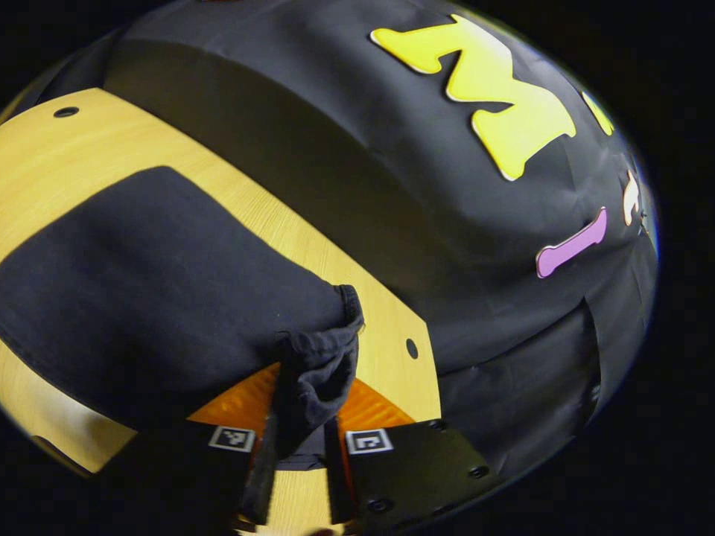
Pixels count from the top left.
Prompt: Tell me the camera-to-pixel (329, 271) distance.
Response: 40.6 centimetres

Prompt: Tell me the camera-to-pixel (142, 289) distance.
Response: 11.2 centimetres

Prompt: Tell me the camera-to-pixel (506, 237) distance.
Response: 44.2 centimetres

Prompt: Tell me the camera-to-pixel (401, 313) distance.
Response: 55.2 centimetres

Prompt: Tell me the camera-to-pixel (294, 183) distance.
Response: 35.4 centimetres

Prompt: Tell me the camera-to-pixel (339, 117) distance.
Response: 27.4 centimetres

